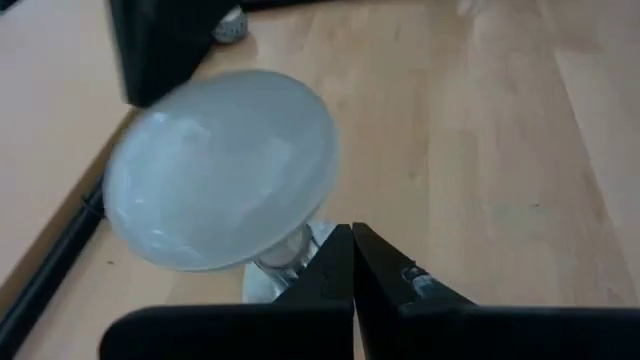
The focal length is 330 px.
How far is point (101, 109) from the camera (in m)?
0.482
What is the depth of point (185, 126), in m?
0.134
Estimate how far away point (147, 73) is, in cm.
14.0
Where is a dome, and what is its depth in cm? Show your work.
Location: (222, 167)
Opposite edges: (125, 239), (320, 98)
Apparent span = √((320 − 125)² + (239 − 98)²) = 241 px
Real span ≈ 9.4 cm
Distance = focal length × real span / apparent span = 330 × 9.4 / 241 = 12.9 cm
